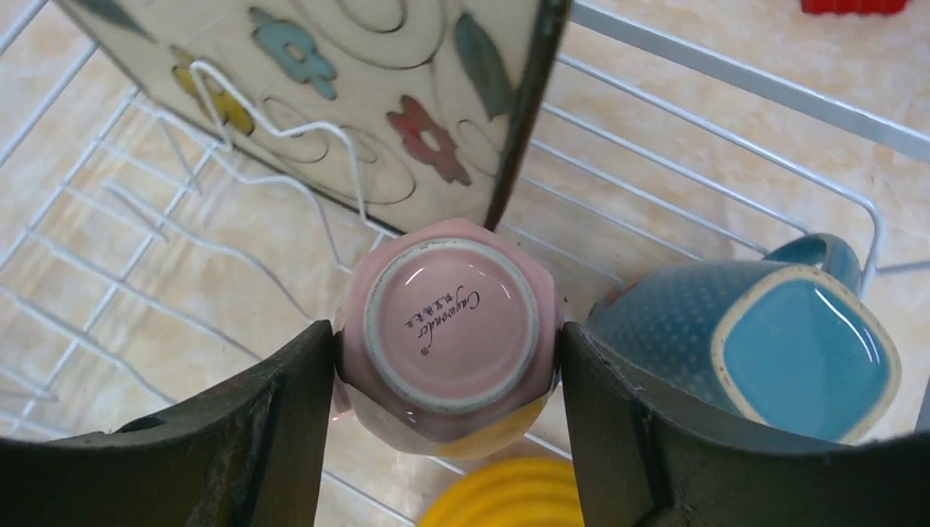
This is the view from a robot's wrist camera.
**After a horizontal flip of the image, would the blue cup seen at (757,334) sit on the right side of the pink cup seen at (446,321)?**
No

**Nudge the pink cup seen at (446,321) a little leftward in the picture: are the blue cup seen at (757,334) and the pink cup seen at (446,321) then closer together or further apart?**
Further apart

